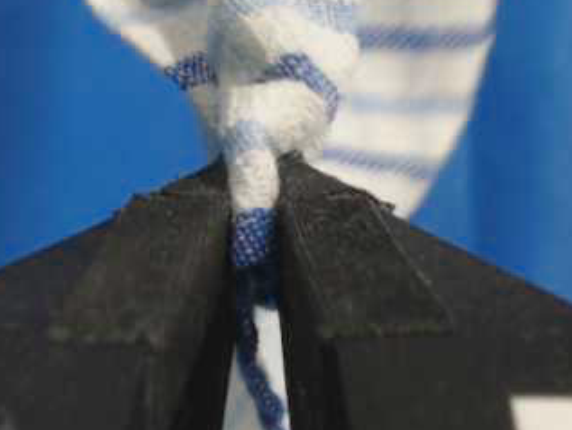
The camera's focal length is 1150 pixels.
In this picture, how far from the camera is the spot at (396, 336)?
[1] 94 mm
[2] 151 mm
[1]
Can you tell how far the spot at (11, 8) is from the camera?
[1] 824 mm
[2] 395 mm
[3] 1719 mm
[2]
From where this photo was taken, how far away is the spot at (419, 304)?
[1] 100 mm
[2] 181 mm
[1]
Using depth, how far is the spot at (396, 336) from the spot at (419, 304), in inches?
0.3 in.
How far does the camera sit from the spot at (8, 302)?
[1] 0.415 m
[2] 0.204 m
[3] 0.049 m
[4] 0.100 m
[4]
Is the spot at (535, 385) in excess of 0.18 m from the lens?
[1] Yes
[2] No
[2]
